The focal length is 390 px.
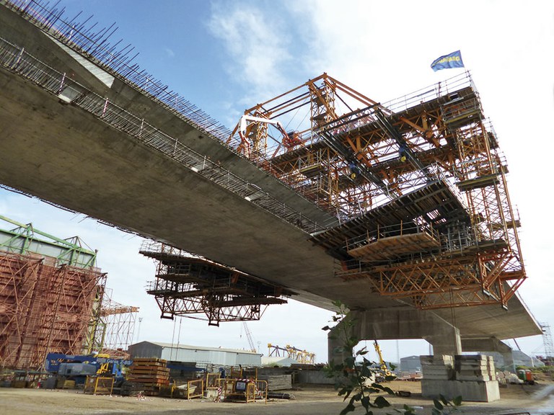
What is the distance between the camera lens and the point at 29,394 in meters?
21.6

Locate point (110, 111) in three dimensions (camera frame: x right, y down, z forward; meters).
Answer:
(-6.99, -4.05, 16.22)

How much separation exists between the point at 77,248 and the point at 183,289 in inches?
835

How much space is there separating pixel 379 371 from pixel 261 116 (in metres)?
43.0

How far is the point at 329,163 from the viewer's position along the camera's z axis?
110 feet

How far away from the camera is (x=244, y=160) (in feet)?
79.3

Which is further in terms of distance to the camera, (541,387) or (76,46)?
(541,387)

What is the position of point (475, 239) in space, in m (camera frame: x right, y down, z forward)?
(11.37, 1.84, 22.08)

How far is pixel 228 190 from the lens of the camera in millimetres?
20281

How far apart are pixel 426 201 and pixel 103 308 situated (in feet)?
195

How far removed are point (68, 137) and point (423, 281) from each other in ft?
70.0

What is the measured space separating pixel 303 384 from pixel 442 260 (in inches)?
1006

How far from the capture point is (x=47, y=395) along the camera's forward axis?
21.6m

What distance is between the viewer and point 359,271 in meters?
26.2

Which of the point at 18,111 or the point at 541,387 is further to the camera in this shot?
the point at 541,387

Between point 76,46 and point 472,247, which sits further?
point 472,247

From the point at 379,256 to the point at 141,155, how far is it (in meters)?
15.6

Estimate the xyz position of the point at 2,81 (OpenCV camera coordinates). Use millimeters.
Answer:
(-9789, -4515, 13758)

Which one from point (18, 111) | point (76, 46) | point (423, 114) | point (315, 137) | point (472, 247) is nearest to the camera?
point (18, 111)

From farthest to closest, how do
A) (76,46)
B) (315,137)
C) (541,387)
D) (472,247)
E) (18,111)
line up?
(541,387), (315,137), (472,247), (76,46), (18,111)

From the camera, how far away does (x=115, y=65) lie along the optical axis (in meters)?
19.3

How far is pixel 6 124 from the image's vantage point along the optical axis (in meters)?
15.6

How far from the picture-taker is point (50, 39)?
58.4ft
